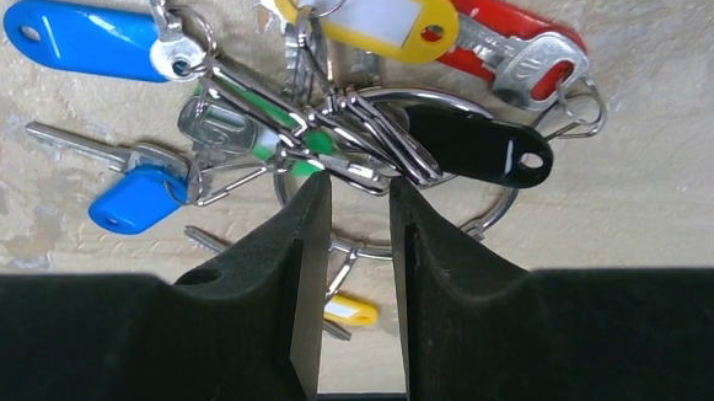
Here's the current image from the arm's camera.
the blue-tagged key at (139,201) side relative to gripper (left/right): left
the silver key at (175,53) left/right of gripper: left
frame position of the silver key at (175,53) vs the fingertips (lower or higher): higher
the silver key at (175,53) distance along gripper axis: 0.021 m
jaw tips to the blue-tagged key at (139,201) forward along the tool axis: 0.009 m
